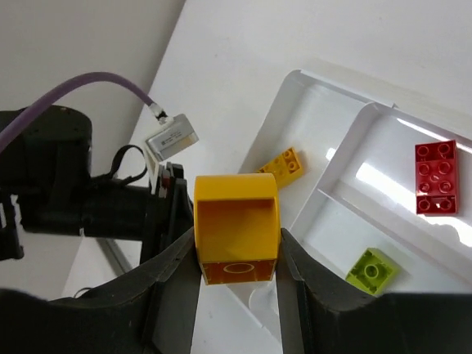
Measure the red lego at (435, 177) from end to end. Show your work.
Actual size ≈ 6.2 cm
Endpoints: (435, 143), (437, 214)
Size in the image = sqrt((437 - 435)^2 + (214 - 143)^2) = 71 px
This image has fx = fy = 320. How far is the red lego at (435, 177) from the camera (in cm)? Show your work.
Distance from the camera = focal length * actual size / size in the image = 320 * 6.2 / 71 = 27.9 cm
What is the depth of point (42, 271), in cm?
72.7
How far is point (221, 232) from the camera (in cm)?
12.8
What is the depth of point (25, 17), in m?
0.486
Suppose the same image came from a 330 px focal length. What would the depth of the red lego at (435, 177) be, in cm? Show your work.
Distance from the camera = focal length * actual size / size in the image = 330 * 6.2 / 71 = 28.8 cm
